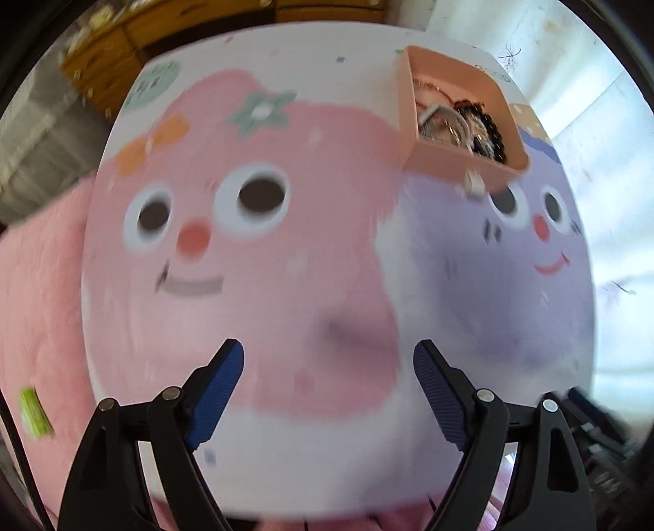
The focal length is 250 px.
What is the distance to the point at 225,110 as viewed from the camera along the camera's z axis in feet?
0.702

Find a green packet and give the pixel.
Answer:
(35, 413)

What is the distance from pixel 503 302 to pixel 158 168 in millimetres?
371

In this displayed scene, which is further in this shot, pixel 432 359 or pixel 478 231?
pixel 478 231

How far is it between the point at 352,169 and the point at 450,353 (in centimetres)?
18.0

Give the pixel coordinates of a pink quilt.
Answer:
[37,311]

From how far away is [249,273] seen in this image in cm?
19.2

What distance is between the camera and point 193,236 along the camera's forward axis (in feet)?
0.638

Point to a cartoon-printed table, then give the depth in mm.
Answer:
(286, 449), 173 mm

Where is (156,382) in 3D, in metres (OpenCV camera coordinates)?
(-0.153, 0.095, 0.176)

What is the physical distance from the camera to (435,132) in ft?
0.676

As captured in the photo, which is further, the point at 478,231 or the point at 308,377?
the point at 478,231

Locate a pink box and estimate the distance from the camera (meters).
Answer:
(458, 157), 0.169 meters

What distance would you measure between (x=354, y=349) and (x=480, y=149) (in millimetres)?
232

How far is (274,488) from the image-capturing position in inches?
6.55

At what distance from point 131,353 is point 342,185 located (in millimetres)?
251

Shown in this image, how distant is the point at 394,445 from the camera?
17.6 cm

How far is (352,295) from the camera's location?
0.192 metres

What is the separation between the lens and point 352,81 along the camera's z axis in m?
0.225

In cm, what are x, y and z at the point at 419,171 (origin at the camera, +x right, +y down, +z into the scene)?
(8.5, -9.6, 20.4)
